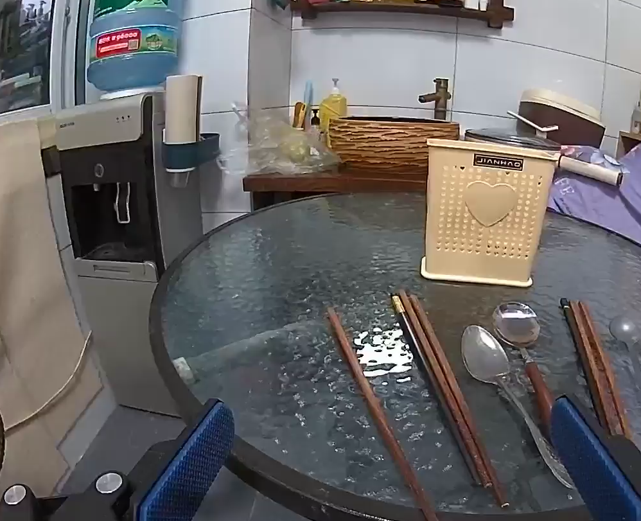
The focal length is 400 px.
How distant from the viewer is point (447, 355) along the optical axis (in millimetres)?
310

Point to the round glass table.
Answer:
[264, 265]

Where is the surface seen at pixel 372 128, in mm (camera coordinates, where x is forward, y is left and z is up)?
(973, -126, 341)

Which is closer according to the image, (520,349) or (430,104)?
(520,349)

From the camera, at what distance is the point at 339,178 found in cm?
100.5

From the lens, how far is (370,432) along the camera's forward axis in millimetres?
240

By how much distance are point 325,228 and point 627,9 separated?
1524 millimetres

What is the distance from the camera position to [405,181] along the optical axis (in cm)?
96.7

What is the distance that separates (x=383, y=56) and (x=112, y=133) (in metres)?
0.946

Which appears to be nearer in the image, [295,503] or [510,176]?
[295,503]

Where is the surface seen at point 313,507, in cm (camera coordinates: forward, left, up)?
(19.2, 0.9, -13.8)

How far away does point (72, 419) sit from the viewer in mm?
954

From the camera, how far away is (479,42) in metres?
1.177

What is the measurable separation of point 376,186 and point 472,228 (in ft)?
1.976

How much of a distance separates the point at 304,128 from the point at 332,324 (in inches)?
42.40

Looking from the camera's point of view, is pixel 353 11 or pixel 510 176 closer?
pixel 510 176

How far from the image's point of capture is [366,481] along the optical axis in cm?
20.3

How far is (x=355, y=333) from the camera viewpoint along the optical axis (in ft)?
1.151
